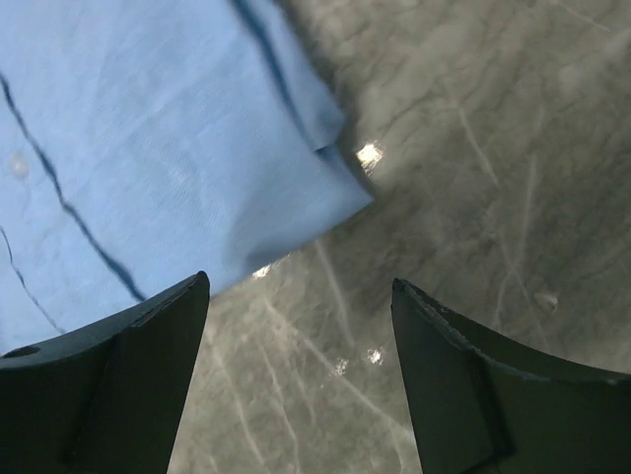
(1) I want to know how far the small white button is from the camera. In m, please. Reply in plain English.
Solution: About 0.182 m.
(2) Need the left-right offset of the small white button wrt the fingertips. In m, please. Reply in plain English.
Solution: It's 0.136 m left.
